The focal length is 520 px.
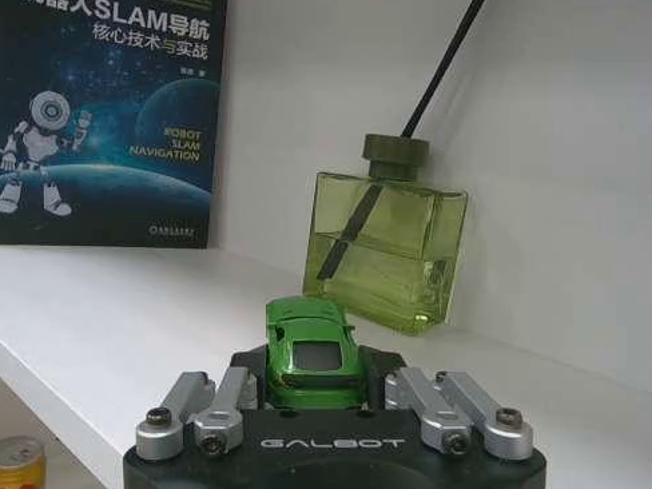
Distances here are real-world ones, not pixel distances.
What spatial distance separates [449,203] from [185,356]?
0.173 m

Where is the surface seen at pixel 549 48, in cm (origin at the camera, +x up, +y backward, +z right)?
(11.0, -30.1, 12.5)

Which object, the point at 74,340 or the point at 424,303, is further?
the point at 424,303

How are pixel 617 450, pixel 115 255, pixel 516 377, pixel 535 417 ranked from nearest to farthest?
pixel 617 450, pixel 535 417, pixel 516 377, pixel 115 255

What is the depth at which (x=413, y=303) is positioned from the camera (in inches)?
12.60

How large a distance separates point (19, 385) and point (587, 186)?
11.78 inches

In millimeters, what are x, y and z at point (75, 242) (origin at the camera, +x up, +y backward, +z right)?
(2, -415, -206)

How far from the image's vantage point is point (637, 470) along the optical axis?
201mm

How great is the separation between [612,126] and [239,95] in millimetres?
293

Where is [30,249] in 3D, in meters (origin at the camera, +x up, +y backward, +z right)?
(-0.004, -0.390, -0.230)

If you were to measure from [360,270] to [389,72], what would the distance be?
0.139 m

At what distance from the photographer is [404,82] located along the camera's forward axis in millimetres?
359

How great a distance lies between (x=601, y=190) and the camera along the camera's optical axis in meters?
0.290

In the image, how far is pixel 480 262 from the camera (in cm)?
33.4

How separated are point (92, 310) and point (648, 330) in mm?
296

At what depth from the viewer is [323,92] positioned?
1.313 ft

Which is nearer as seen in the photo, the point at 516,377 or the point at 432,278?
the point at 516,377

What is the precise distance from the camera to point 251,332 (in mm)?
286

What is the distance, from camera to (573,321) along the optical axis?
0.302 meters

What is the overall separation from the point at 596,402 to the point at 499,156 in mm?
147

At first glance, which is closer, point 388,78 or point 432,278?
point 432,278

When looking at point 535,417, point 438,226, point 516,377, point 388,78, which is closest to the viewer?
point 535,417

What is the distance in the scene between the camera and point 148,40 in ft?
1.389
